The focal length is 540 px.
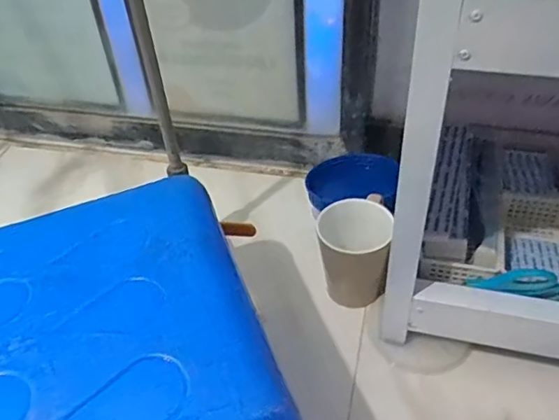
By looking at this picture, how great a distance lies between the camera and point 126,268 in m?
0.41

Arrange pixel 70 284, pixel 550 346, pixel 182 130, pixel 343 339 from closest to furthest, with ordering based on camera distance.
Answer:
1. pixel 70 284
2. pixel 550 346
3. pixel 343 339
4. pixel 182 130

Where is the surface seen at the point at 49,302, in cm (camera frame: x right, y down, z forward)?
(-16.8, 6.8, 39.5)

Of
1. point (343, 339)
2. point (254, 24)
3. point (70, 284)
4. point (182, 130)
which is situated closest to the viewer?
point (70, 284)

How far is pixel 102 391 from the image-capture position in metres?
0.34

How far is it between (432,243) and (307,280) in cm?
17.0

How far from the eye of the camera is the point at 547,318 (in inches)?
18.84

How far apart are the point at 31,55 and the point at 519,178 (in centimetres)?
67.2

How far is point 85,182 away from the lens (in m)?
0.80

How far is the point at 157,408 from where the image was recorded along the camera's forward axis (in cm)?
33.7

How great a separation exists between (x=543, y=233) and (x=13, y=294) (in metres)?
0.52

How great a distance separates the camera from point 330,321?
588mm

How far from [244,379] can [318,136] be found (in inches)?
17.65

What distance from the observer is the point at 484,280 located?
0.51 m

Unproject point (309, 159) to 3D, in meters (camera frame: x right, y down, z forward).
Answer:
(0.043, -0.070, 0.753)

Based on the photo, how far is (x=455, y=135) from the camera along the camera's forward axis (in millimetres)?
627

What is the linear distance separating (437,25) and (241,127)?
1.470 ft

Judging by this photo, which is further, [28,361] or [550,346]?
[550,346]

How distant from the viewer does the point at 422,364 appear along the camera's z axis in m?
0.54

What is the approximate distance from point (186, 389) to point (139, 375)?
0.03 m

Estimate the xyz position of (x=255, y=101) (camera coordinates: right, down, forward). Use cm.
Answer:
(-3.2, -14.5, 72.3)

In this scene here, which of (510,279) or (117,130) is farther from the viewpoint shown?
(117,130)

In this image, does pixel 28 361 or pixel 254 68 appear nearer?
pixel 28 361
